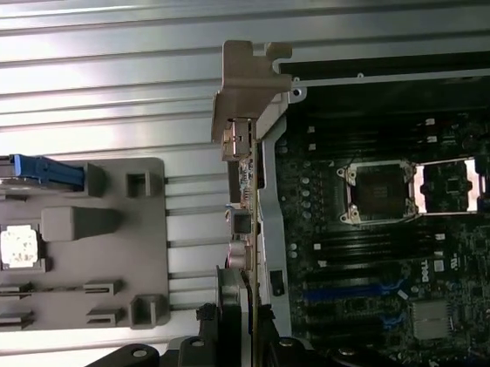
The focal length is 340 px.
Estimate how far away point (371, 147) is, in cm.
41.1
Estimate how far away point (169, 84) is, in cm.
42.7
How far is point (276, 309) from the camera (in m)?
0.262
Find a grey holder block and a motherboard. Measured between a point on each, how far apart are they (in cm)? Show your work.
Grey holder block: at (63, 222), depth: about 28.1 cm
Motherboard: at (386, 200), depth: about 41.2 cm
Offset in the image plane: about 32.9 cm
Depth offset = 41.2 - 28.1 = 13.1 cm
Distance = sqrt(offset in the image plane^2 + depth offset^2) = sqrt(32.9^2 + 13.1^2) = 35.4 cm
